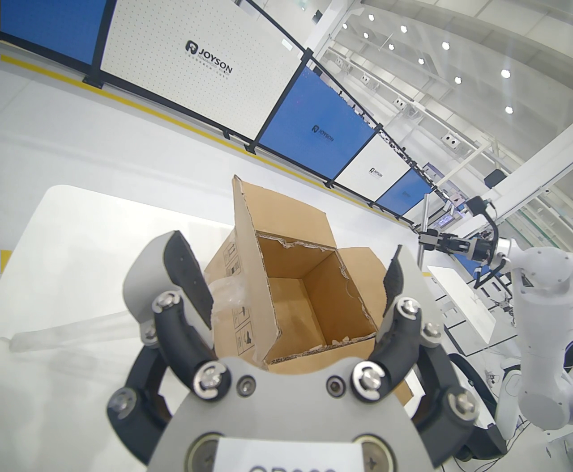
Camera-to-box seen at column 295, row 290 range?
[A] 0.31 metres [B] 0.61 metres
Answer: [B]
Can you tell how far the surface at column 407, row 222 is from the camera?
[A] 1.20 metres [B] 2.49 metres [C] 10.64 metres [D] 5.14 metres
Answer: [D]
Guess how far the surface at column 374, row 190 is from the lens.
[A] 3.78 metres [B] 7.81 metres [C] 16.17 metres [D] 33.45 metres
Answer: [A]
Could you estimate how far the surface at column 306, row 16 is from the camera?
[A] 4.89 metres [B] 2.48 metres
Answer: [A]
